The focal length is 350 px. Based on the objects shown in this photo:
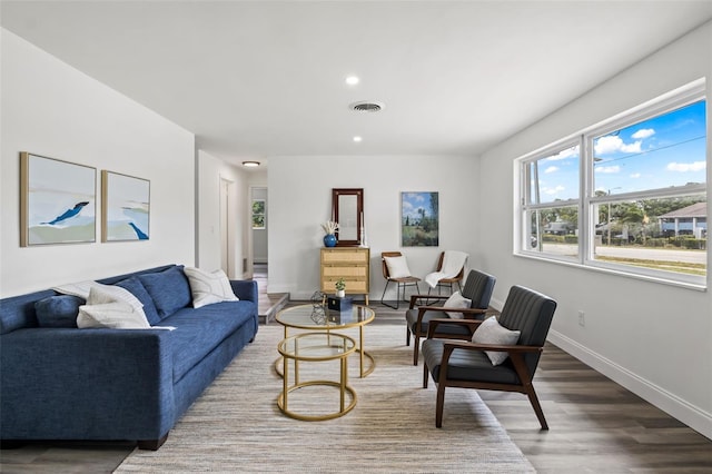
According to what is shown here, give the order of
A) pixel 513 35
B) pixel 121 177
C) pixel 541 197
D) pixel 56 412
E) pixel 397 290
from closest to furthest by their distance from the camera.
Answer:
pixel 56 412, pixel 513 35, pixel 121 177, pixel 541 197, pixel 397 290

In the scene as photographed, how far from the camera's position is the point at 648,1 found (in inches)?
77.7

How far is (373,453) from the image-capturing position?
6.49 feet

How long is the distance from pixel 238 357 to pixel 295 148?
11.1 ft

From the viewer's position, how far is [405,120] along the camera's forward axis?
4.11 meters

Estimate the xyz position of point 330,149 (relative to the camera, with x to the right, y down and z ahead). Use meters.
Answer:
(-0.41, -1.42, 5.65)

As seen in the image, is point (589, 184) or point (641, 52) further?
point (589, 184)

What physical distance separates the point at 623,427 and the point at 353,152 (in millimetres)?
4870

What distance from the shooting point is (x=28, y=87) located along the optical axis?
2.37 m

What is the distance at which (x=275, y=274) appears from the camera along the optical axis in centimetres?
612

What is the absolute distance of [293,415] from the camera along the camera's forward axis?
7.66 ft

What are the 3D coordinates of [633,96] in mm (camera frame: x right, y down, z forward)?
(2176, -1103, 2729)

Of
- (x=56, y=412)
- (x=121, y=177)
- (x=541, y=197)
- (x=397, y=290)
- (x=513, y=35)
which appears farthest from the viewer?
(x=397, y=290)

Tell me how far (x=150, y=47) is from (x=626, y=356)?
4.26 m

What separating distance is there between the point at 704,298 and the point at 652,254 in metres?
0.65

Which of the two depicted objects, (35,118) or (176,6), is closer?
(176,6)

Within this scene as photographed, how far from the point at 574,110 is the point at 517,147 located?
128cm

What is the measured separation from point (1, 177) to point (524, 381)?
352cm

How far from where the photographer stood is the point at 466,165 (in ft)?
20.2

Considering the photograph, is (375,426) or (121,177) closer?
(375,426)

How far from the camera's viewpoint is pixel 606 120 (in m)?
3.05

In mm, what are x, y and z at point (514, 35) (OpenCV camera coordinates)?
(1039, -1323, 2281)

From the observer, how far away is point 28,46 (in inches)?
93.6
